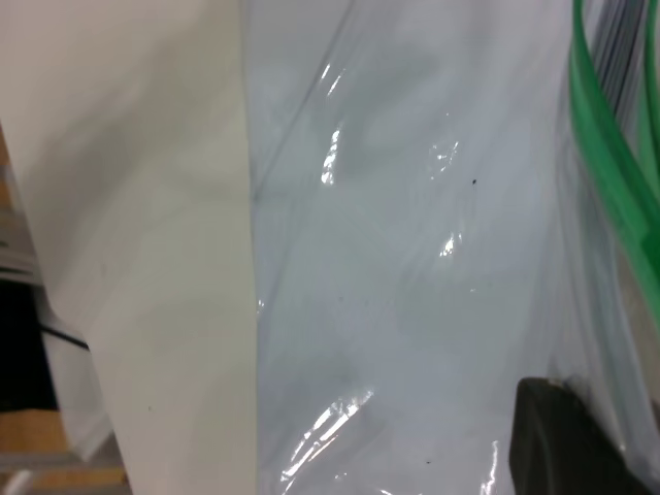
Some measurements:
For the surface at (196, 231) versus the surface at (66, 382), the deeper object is the surface at (66, 382).
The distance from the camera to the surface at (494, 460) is 185 mm.
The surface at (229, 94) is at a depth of 344 mm.
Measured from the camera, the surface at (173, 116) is 378 mm away.
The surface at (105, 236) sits 405 mm from the camera.
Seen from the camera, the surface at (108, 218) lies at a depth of 407 mm.
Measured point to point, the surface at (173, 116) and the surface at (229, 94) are 51 mm apart.
